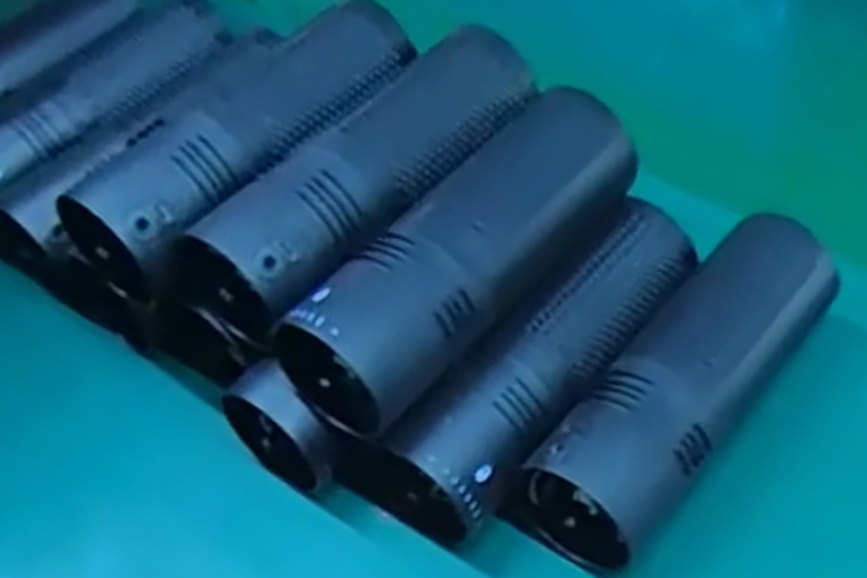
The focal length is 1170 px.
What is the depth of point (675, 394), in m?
0.443
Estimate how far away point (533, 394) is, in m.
0.448
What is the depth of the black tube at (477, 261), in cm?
45.5
